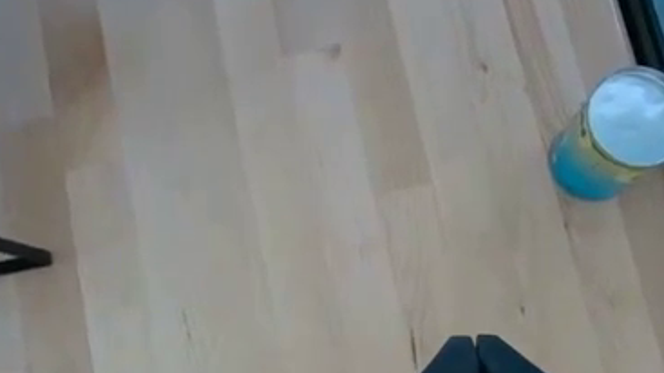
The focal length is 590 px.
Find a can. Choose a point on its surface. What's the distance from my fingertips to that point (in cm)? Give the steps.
Where the fingertips would meet: pixel (469, 364), depth ≈ 11.0 cm
Can: pixel (625, 134), depth ≈ 37.1 cm
Forward = object depth - fingertip depth = 37.1 - 11.0 = 26.1 cm
Right of the fingertips ≈ 12.3 cm
Down from the fingertips ≈ -10.0 cm
Total distance = √(forward² + right² + down²) = √(26.1² + 12.3² + (-10.0)²) = 30.5 cm
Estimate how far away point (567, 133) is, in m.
0.42
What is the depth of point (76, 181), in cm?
45.8
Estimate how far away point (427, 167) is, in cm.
46.7
